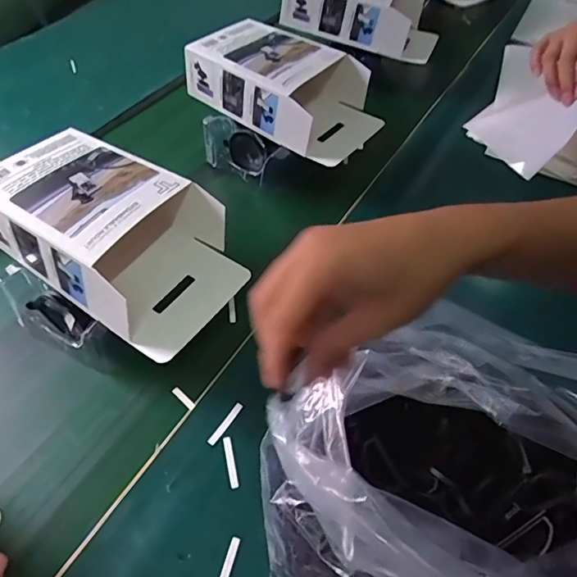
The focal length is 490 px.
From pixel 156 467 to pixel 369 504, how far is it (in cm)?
22.6

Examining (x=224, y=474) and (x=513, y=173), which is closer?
(x=224, y=474)

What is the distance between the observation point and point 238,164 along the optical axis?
685 millimetres

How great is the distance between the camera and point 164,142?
74.7cm

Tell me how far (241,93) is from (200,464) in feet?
1.530

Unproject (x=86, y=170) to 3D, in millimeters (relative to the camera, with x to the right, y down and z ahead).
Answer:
(-200, -117, 482)

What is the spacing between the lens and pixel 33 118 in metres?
0.766

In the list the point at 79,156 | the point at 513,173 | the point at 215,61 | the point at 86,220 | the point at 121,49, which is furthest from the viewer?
the point at 121,49

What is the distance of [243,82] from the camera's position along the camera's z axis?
0.635 metres

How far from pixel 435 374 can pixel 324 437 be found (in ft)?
0.382

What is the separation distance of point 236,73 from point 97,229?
0.320 meters

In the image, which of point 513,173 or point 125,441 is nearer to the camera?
point 125,441

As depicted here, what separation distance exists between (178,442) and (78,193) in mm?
250

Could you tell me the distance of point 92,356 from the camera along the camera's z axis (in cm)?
50.0

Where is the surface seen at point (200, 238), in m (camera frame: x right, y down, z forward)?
(-0.094, -0.053, 0.518)

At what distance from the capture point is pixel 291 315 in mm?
265

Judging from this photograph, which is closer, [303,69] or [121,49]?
[303,69]

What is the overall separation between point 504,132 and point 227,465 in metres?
0.711

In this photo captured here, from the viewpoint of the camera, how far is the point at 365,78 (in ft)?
2.204

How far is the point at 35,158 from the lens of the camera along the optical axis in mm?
490

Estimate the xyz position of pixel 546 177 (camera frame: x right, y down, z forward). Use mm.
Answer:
(377, -162, 712)

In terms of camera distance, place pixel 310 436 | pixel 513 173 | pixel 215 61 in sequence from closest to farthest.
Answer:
pixel 310 436 < pixel 215 61 < pixel 513 173

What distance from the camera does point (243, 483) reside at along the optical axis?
1.388 ft
